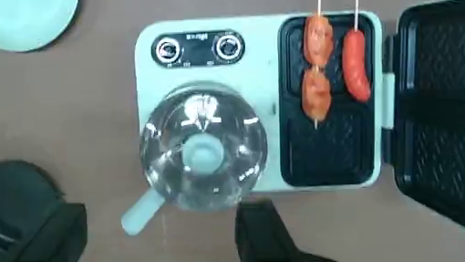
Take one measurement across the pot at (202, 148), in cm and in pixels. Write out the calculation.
Real size ≈ 15.1 cm
Opposite edges: (139, 151), (258, 177)
Size in the image = √((258 - 139)² + (177 - 151)²) = 122 px
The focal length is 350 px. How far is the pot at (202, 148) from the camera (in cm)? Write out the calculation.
Distance = focal length · real size / size in the image = 350 · 15.1 / 122 = 43.3 cm
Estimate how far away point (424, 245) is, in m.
0.588
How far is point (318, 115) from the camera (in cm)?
49.0
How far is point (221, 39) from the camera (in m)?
0.499
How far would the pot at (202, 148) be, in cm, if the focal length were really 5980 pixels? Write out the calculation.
Distance = focal length · real size / size in the image = 5980 · 15.1 / 122 = 740.1 cm
